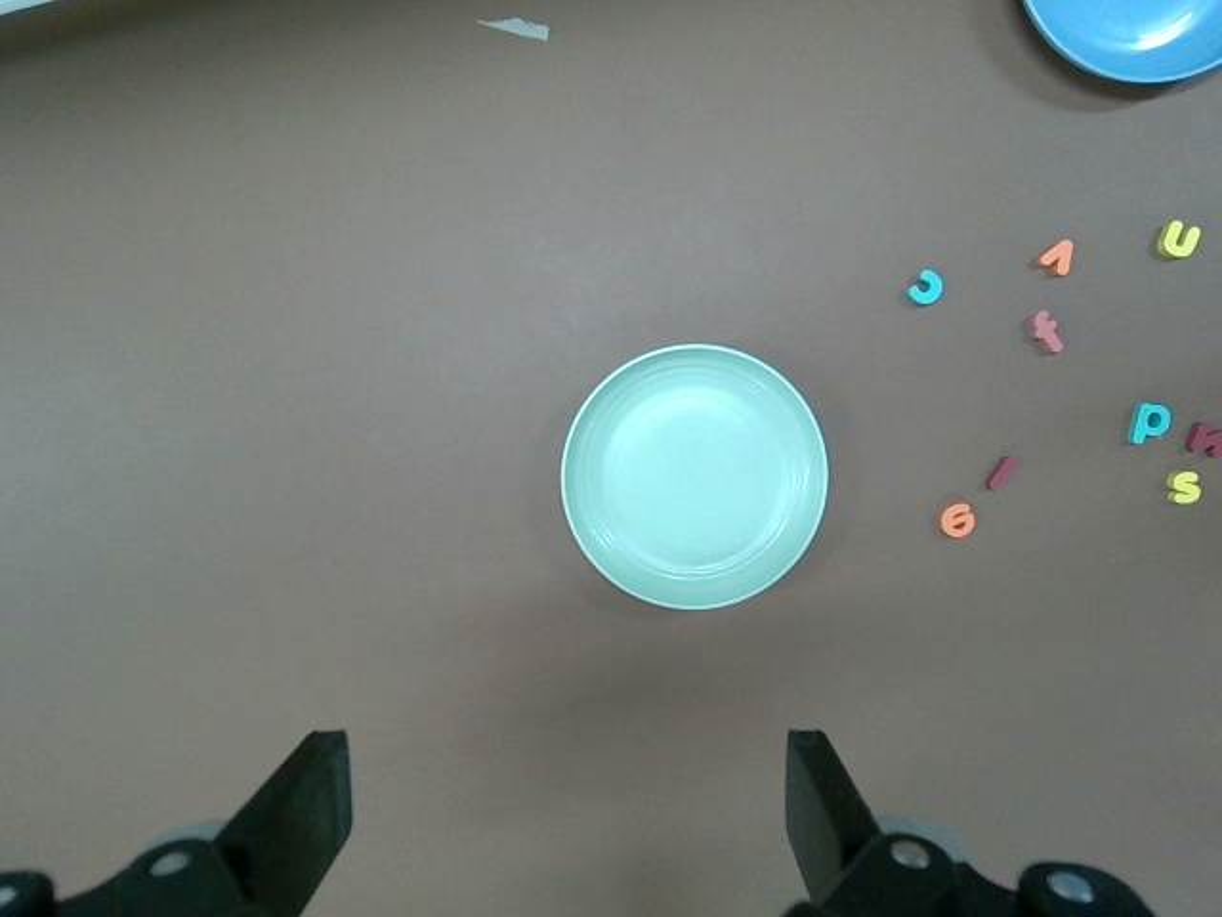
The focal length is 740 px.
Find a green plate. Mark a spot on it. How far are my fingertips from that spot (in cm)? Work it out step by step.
Where the fingertips would meet: at (570, 746), depth ~ 16.4 cm
Green plate: at (695, 478), depth ~ 56.6 cm
Ahead = object depth - fingertip depth = 56.6 - 16.4 = 40.2 cm
Right of the fingertips ~ 7.1 cm
Down from the fingertips ~ -5.3 cm
Straight-line distance = sqrt(ahead**2 + right**2 + down**2) = sqrt(40.2**2 + 7.1**2 + (-5.3)**2) = 41.2 cm
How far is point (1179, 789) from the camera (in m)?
0.58
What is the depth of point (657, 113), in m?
0.55
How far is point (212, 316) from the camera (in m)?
0.57
